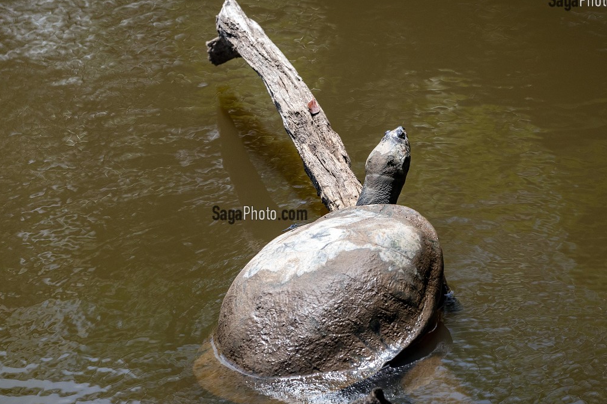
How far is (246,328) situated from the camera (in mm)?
5331

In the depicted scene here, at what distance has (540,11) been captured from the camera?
1166cm

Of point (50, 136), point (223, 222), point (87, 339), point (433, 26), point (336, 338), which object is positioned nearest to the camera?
point (336, 338)

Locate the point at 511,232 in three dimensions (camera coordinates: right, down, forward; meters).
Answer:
(1.11, 0.17, 7.18)

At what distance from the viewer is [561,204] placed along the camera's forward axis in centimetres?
760

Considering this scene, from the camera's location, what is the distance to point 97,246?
7483mm

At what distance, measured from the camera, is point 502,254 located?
22.5ft

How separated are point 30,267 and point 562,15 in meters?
5.99

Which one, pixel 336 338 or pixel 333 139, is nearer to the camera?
pixel 336 338

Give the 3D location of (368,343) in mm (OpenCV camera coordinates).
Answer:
(254, 554, 5225)

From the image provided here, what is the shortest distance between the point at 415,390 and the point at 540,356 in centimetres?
68

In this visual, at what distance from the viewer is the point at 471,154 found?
850 cm

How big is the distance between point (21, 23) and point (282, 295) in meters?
7.86

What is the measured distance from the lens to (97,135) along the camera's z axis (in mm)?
9462

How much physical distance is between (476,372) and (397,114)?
419 cm

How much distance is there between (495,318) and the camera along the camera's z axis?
6015 millimetres

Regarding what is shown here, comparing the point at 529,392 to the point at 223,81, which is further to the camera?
the point at 223,81

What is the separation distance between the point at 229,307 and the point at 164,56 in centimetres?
604

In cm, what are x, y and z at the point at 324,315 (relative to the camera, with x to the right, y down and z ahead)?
(8, 44, 511)

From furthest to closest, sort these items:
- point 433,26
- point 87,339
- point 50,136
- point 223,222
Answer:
point 433,26 → point 50,136 → point 223,222 → point 87,339

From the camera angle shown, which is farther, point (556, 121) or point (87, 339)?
point (556, 121)

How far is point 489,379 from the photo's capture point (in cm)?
533

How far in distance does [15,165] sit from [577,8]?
532 centimetres
